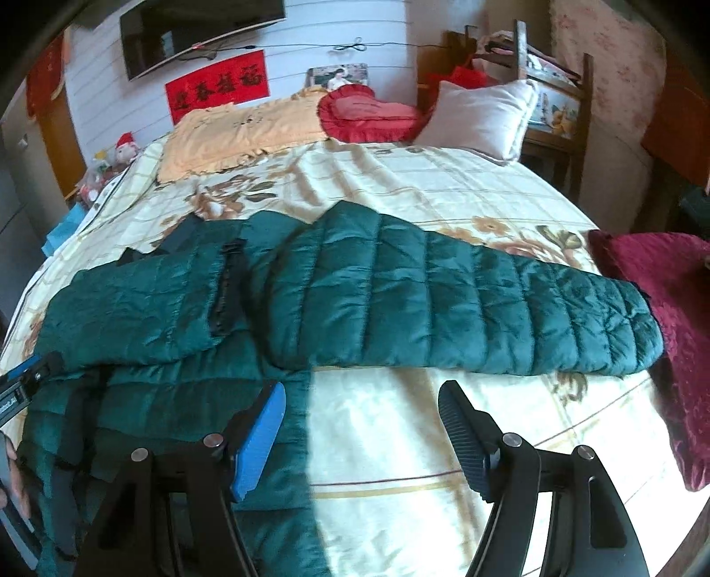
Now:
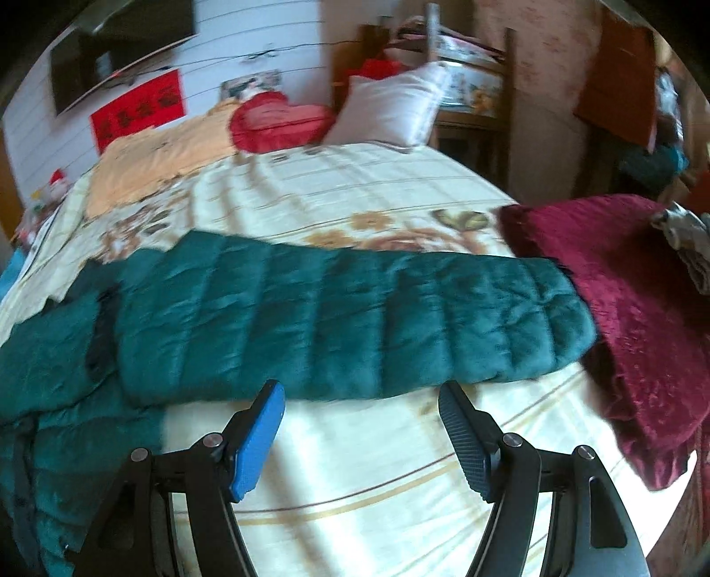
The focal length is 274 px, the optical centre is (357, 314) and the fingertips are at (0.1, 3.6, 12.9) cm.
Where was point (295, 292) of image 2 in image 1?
[457, 277]
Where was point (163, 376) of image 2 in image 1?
[343, 338]
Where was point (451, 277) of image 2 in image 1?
[569, 286]
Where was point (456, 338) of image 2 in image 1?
[580, 334]
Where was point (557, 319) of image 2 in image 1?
[639, 331]
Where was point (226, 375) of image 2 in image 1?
[418, 343]
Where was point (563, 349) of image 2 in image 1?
[643, 355]
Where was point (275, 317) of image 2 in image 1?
[448, 297]
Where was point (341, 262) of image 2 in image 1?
[486, 258]
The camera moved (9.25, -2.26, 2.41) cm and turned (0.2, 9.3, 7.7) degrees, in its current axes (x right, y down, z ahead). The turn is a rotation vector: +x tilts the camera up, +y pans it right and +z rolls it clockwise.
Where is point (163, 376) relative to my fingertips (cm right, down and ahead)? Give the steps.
Match in image 1: (343, 338)
Lens distortion: too large to triangulate
Estimated depth ≈ 14.3 cm
Right of the camera ≈ -12.7 cm
Down from the camera ≈ 4.0 cm
From the fingertips = (right, down, depth) − fingertips = (-12.7, 4.0, 14.3) − (0.1, 3.6, 12.9) = (-12.8, 0.4, 1.4) cm
Would closing now pinch that exact spot? no
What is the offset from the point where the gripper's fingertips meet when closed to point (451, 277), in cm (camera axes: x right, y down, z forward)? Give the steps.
Match in image 1: (569, 286)
Lens distortion: too large to triangulate
Estimated depth ≈ 22.7 cm
Right of the camera ≈ 8.2 cm
Down from the camera ≈ -3.2 cm
From the fingertips = (right, down, depth) − fingertips = (8.2, -3.2, 22.7) − (0.1, 3.6, 12.9) = (8.1, -6.8, 9.8) cm
Would closing now pinch that exact spot? no
